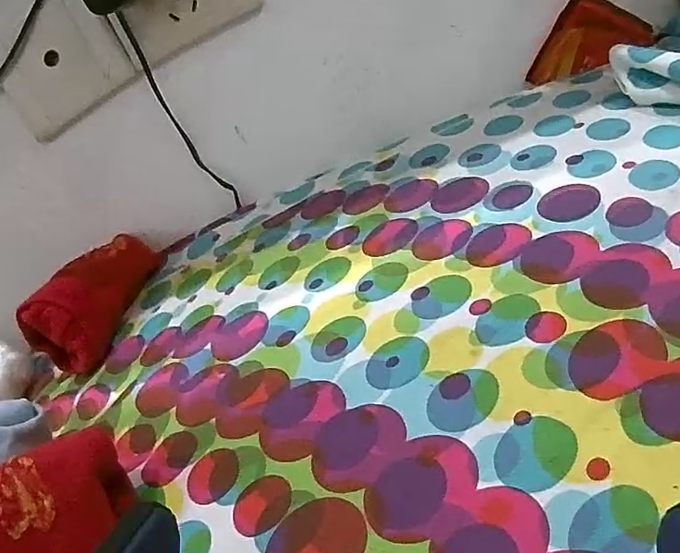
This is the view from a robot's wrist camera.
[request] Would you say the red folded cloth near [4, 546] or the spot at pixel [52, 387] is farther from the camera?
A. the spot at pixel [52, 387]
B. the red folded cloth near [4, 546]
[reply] A. the spot at pixel [52, 387]
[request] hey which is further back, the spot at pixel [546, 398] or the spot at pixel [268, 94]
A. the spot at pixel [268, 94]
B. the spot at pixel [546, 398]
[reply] A. the spot at pixel [268, 94]
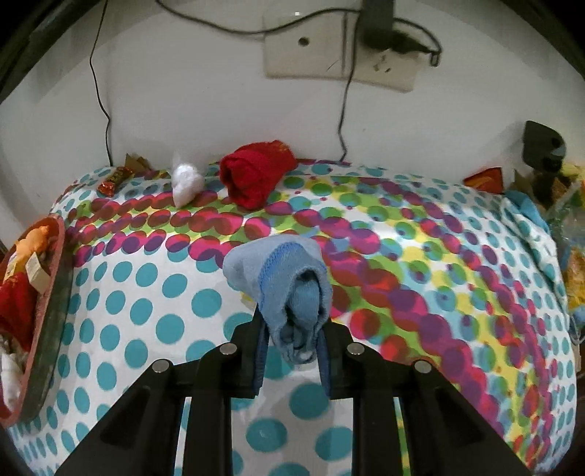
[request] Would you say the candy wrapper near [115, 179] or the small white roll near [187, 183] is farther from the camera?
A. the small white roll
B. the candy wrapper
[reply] B. the candy wrapper
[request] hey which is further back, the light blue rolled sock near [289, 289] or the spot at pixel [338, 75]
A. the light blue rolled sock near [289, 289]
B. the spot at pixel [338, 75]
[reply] B. the spot at pixel [338, 75]
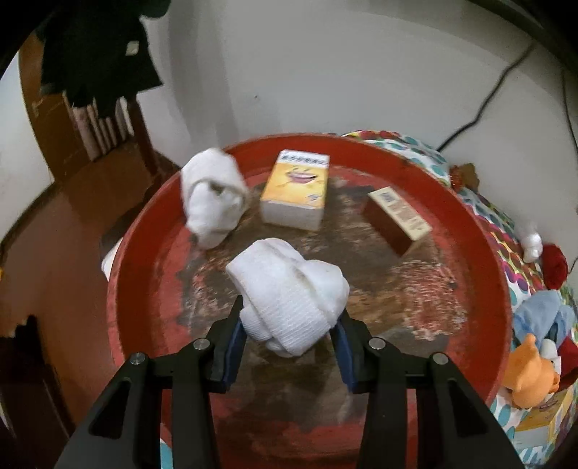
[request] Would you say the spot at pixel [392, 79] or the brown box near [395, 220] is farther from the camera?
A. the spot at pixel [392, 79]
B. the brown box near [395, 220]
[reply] A. the spot at pixel [392, 79]
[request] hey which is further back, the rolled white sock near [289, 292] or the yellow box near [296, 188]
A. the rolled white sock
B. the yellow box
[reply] B. the yellow box
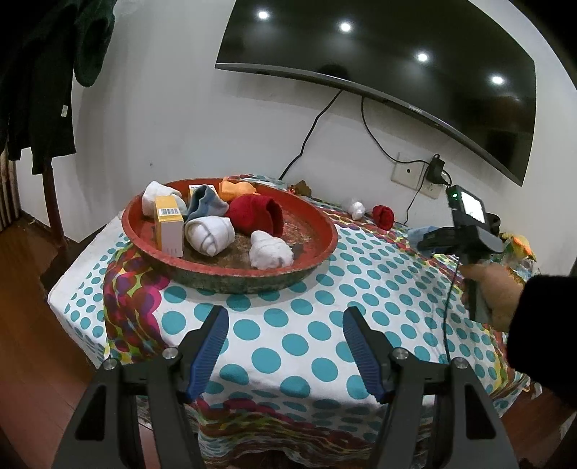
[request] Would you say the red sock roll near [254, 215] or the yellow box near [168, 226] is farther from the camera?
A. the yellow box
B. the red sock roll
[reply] B. the red sock roll
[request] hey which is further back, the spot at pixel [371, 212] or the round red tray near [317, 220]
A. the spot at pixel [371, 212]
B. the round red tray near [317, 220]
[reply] A. the spot at pixel [371, 212]
